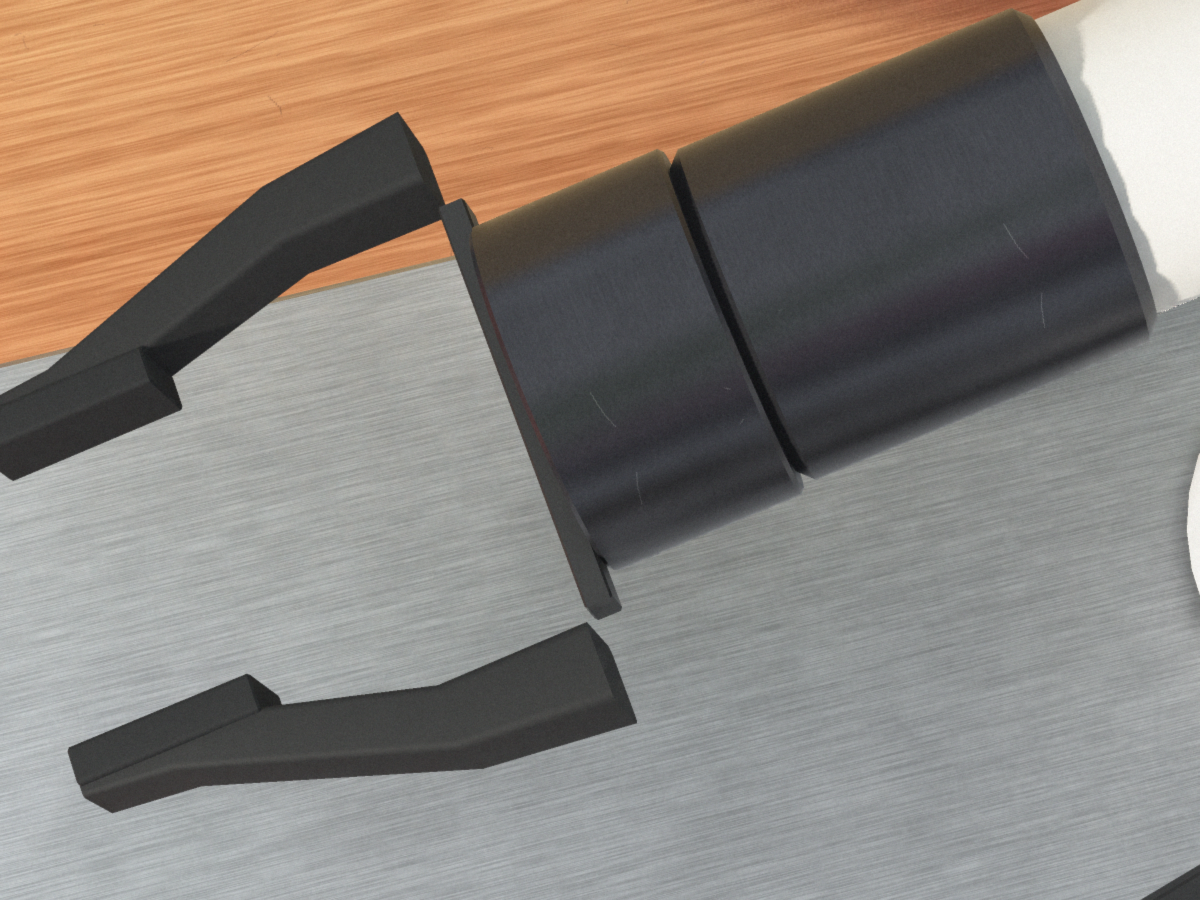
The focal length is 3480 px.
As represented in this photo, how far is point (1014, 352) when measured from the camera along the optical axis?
68.0cm

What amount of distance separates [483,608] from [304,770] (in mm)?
126

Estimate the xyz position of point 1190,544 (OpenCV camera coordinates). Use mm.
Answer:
(139, 22, 817)

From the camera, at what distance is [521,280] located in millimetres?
681

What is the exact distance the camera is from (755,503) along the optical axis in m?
0.696

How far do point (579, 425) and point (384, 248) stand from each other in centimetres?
67.9

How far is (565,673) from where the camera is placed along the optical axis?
682 mm

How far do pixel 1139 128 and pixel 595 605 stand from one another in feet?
0.465

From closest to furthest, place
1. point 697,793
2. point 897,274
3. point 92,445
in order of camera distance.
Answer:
1. point 897,274
2. point 92,445
3. point 697,793

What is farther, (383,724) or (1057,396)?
(1057,396)

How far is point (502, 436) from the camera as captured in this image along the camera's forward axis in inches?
32.78

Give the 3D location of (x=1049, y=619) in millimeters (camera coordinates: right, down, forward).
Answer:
(106, 40, 817)

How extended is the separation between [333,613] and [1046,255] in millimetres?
223

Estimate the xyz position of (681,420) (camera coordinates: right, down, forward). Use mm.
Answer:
(16, -6, 674)

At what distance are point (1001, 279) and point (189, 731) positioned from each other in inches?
7.26

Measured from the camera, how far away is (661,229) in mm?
677

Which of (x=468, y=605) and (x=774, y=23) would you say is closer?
(x=468, y=605)

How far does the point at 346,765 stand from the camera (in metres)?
0.695

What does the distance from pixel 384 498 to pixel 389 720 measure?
14.6cm

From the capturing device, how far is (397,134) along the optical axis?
0.723 metres

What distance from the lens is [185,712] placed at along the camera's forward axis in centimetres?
69.7

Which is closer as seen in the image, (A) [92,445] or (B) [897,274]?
(B) [897,274]

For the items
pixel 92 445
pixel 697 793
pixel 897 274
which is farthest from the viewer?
pixel 697 793
